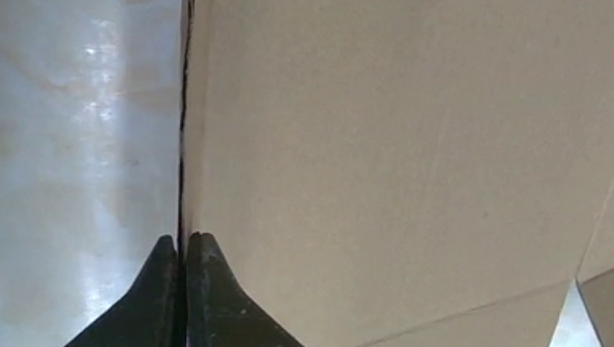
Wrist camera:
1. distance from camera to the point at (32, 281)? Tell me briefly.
Around 26.4 cm.
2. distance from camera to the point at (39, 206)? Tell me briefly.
Around 24.9 cm.
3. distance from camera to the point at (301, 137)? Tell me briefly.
Around 21.5 cm.
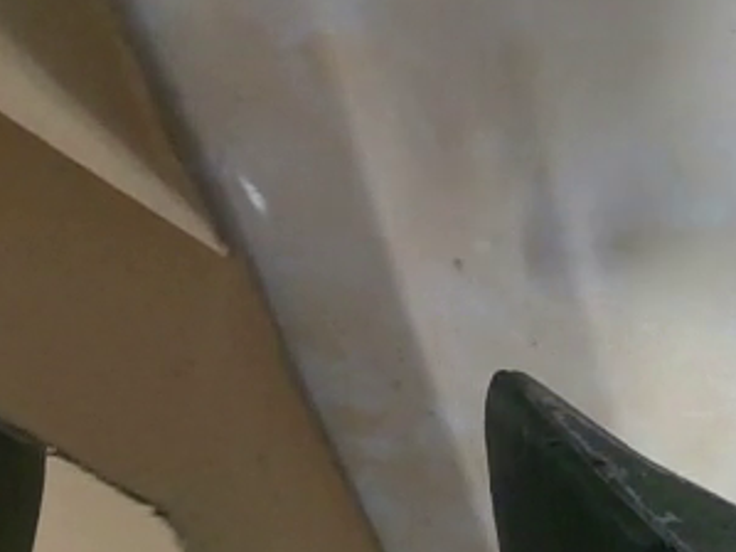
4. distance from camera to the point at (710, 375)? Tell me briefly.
Around 17.0 cm.
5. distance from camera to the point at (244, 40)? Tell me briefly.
Around 16.0 cm.
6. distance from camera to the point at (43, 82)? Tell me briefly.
Around 17.3 cm.
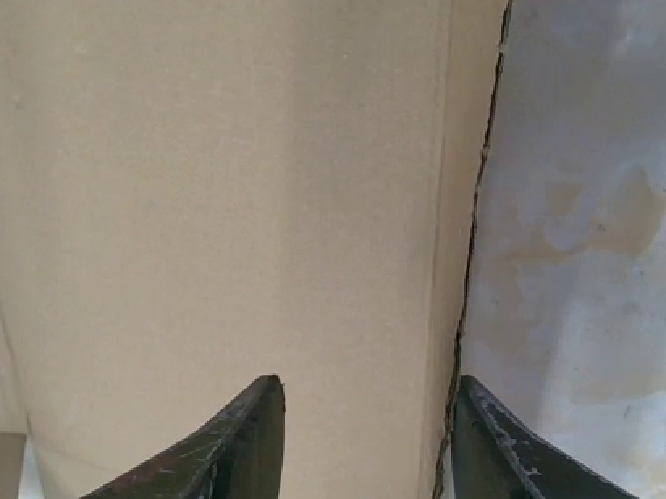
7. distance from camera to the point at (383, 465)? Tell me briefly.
Around 21.5 cm.
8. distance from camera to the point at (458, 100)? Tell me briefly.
Around 16.7 cm.
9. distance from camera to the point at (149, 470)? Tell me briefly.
Around 9.3 cm.
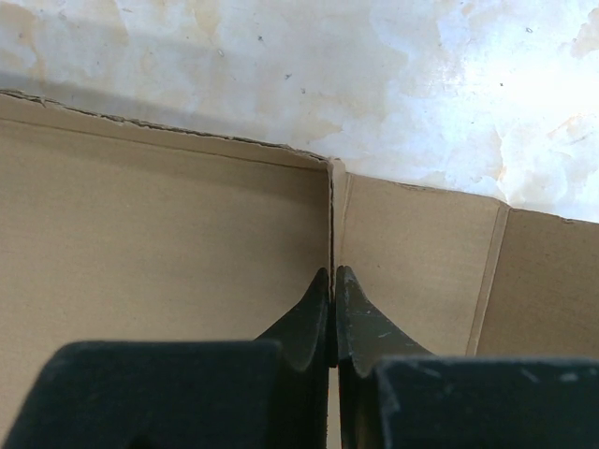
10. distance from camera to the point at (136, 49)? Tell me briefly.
Around 17.3 cm.
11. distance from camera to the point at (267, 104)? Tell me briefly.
Around 16.6 cm.
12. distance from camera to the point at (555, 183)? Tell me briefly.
Around 15.0 cm.
